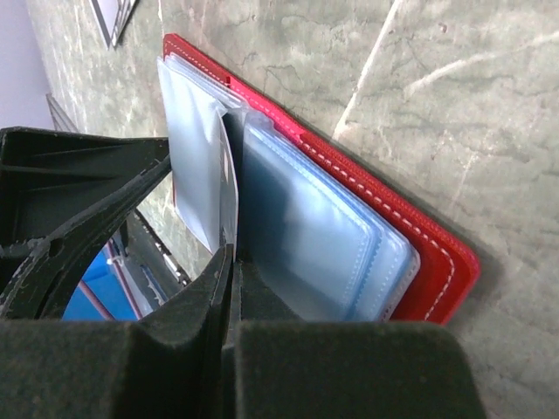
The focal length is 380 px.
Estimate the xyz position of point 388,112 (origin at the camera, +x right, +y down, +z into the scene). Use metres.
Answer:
(0.026, -0.023, 0.092)

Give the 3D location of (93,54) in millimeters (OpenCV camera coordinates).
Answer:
(-151, -126, 295)

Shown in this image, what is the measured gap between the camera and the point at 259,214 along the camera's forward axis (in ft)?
0.442

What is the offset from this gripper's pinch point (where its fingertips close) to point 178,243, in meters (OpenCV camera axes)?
(-0.055, 0.006, 0.117)

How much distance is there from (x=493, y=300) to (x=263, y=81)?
0.300ft

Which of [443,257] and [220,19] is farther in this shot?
[220,19]

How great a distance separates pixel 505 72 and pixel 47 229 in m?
0.169

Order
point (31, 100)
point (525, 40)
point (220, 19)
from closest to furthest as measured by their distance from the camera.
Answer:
point (525, 40), point (220, 19), point (31, 100)

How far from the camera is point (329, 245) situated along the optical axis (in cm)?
10.8

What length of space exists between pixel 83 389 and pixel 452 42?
0.082 metres

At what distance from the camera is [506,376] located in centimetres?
9.0

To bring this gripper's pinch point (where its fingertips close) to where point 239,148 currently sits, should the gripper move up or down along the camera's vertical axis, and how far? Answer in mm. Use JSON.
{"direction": "up", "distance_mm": 39}

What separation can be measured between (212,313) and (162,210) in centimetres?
20.7

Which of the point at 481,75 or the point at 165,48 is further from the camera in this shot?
the point at 165,48

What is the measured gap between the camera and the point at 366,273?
100mm

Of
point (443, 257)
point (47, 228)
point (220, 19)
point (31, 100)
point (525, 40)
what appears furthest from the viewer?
point (31, 100)

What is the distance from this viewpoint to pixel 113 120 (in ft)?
1.013

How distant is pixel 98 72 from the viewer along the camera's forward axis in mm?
300

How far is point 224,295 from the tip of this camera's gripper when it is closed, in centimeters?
5.4

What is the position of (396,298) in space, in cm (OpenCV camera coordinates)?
(2.9, 2.2, 9.6)

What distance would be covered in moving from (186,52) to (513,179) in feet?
0.433

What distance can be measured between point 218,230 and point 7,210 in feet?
0.297

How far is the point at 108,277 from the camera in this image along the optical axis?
0.581 m

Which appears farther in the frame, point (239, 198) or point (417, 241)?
point (239, 198)

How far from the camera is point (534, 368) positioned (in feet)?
0.274

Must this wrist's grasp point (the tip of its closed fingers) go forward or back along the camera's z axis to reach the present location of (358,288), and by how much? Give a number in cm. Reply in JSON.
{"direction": "back", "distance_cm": 4.5}

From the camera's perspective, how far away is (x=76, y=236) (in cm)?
15.6
